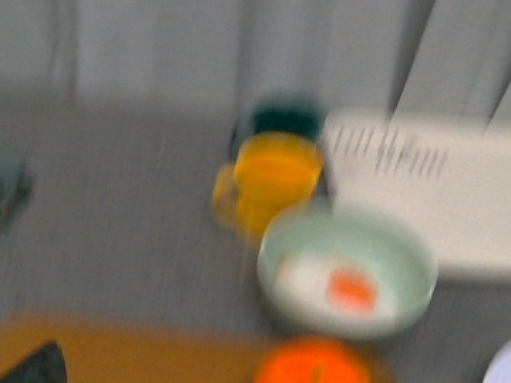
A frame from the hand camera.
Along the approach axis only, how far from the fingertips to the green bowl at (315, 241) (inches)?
Around 14.1 inches to go.
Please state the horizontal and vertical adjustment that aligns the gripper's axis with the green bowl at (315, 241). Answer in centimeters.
Go 5.4 centimeters to the right and 16.8 centimeters down.
